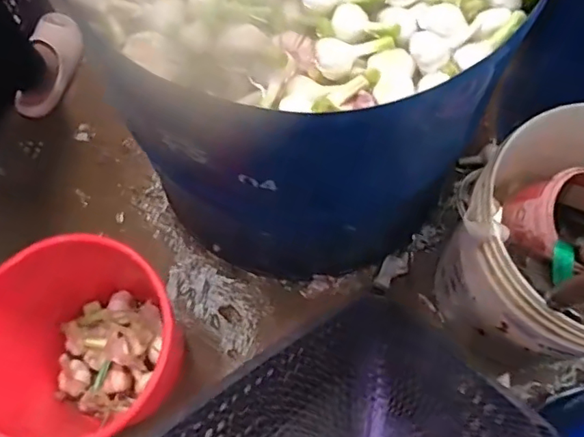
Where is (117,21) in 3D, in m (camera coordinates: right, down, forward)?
(-0.185, -0.210, 0.551)

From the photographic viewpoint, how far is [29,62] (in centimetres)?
116.7

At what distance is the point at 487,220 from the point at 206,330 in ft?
1.745

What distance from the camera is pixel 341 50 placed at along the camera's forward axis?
52.9 centimetres

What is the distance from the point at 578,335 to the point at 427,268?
41.3cm

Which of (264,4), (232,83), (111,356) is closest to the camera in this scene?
(232,83)

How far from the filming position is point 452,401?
0.678 meters

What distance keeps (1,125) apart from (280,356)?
81.2 cm

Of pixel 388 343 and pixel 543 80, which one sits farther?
pixel 543 80

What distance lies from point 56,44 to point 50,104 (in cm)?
17.4

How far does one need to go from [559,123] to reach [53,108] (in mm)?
971

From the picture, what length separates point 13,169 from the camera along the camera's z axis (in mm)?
1092

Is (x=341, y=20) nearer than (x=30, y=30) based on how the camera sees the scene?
Yes

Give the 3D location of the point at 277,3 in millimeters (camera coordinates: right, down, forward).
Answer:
(-15, -239, 573)

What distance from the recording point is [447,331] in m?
0.990

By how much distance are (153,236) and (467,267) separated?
582 mm

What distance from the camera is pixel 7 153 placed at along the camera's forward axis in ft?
3.573

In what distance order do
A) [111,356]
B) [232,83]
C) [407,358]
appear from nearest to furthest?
1. [232,83]
2. [407,358]
3. [111,356]

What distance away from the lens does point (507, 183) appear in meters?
0.858

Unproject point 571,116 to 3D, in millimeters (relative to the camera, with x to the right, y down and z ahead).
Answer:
(418, -153, 781)

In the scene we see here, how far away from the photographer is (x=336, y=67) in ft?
1.742

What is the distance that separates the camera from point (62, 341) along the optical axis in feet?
2.974
